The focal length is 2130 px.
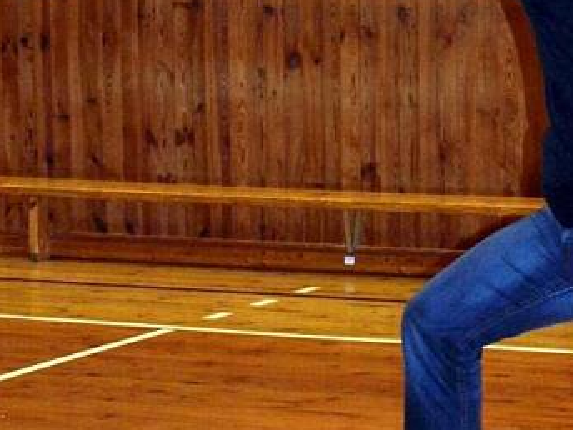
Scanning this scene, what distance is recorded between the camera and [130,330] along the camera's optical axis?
25.4 ft

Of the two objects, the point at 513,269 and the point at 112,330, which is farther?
the point at 112,330

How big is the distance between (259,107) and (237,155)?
246 millimetres

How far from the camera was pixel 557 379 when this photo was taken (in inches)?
261

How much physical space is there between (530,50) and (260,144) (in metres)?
1.36

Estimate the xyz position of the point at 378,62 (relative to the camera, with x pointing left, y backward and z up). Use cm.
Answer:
(-40, -926, 66)

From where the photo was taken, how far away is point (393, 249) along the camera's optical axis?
9.24 m

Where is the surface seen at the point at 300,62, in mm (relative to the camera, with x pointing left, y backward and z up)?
(-62, -9415, 673)

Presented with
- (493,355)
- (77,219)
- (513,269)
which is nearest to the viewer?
(513,269)

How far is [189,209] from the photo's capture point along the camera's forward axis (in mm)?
9699

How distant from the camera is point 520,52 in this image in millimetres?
8964

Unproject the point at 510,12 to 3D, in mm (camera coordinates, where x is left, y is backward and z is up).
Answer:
(-943, -8985, 852)

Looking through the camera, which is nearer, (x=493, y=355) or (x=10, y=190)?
(x=493, y=355)

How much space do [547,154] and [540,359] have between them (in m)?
3.40

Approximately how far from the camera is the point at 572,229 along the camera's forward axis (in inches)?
143

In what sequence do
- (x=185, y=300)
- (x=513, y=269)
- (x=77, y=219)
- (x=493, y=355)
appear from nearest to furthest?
1. (x=513, y=269)
2. (x=493, y=355)
3. (x=185, y=300)
4. (x=77, y=219)

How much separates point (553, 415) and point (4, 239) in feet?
15.1

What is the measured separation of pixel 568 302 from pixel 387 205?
5002 mm

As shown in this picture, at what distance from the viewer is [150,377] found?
678cm

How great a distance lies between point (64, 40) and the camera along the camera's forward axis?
391 inches

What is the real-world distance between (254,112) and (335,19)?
0.58m

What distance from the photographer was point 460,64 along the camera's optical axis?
29.8 ft

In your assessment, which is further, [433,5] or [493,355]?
[433,5]
